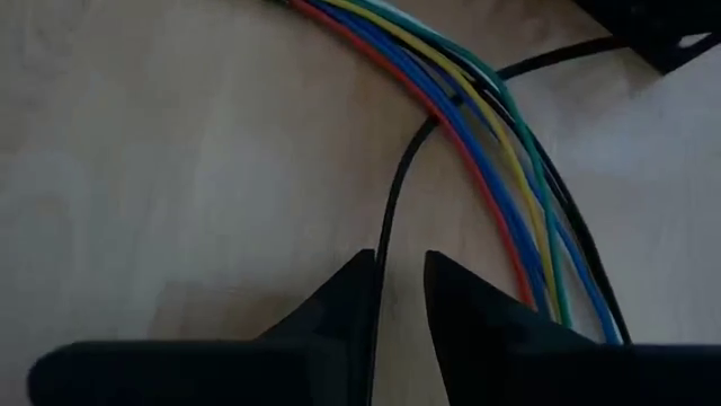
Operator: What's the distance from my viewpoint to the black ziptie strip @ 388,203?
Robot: 11.3 centimetres
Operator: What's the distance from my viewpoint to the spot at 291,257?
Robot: 10.2 centimetres
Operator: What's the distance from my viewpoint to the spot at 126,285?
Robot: 9.1 centimetres
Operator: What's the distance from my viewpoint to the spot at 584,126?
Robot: 14.1 centimetres
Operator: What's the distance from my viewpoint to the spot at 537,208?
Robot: 12.5 centimetres
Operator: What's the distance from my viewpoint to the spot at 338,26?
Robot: 12.2 centimetres
